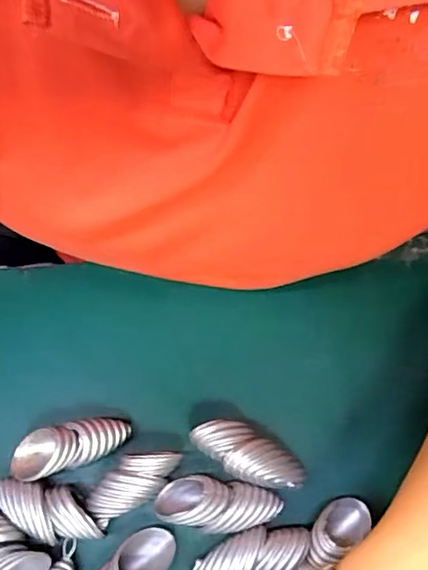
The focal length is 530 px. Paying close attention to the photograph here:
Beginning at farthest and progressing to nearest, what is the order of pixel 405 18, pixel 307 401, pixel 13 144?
pixel 307 401 → pixel 13 144 → pixel 405 18

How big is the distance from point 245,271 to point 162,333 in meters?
0.067

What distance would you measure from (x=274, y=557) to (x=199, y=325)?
0.449ft

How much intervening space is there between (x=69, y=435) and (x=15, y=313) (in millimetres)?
92

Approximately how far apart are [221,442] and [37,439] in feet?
0.342

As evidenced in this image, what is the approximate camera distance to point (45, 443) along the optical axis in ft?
0.959

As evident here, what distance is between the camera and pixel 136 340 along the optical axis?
32.8cm

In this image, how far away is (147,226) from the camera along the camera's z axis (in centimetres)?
26.7

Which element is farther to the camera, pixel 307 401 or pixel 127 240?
pixel 307 401

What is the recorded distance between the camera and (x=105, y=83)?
212mm

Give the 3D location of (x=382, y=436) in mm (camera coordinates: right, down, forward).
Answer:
(98, 88, 304)

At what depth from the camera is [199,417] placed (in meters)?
0.310

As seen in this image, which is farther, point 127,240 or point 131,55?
point 127,240

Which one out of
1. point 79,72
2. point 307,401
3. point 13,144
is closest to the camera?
point 79,72

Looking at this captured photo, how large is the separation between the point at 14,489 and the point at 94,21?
0.232m

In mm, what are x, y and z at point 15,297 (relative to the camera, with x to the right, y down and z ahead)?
(-125, 8, 333)

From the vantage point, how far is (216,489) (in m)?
0.277

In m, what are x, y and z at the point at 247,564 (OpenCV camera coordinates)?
(0.017, 0.144, 0.263)

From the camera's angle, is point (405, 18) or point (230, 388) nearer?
point (405, 18)

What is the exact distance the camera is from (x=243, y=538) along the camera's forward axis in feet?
0.894

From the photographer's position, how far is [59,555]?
278 mm

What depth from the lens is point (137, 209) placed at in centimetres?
25.7
